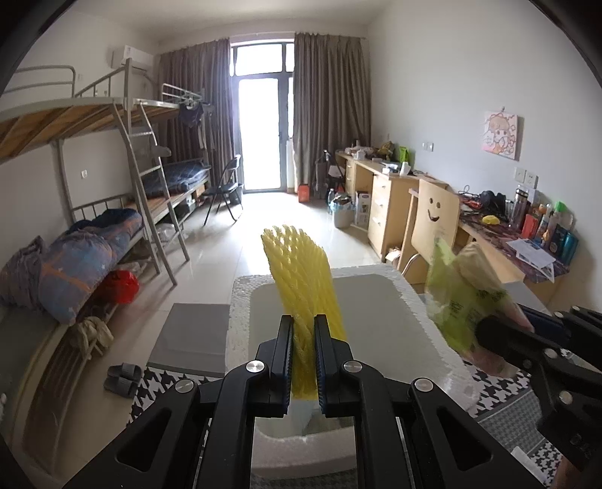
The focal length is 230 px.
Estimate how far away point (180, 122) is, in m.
2.612
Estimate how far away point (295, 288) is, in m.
0.120
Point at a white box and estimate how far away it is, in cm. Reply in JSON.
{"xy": [362, 199], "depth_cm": 225.4}
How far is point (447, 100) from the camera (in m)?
1.220
